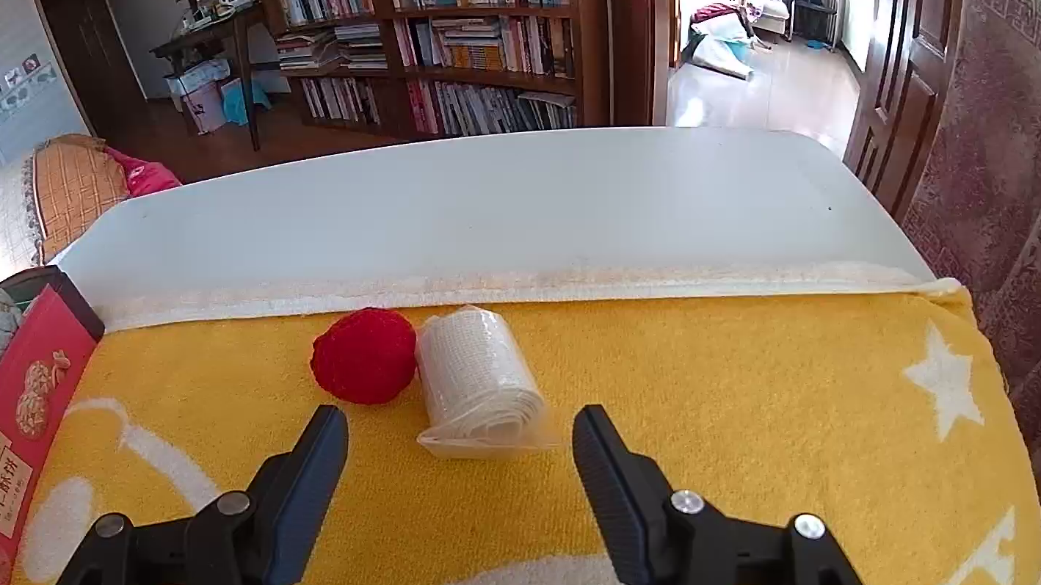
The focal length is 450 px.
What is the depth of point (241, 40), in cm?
178.7
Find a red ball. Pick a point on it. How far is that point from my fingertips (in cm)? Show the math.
Where the fingertips would meet: pixel (462, 422), depth ≈ 12.9 cm
Red ball: pixel (363, 360), depth ≈ 16.0 cm
Forward = object depth - fingertip depth = 16.0 - 12.9 = 3.1 cm
Right of the fingertips ≈ -3.5 cm
Down from the fingertips ≈ -1.4 cm
Distance = √(forward² + right² + down²) = √(3.1² + (-3.5)² + (-1.4)²) = 4.9 cm
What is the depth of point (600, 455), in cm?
9.6
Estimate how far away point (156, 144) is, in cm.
278.2
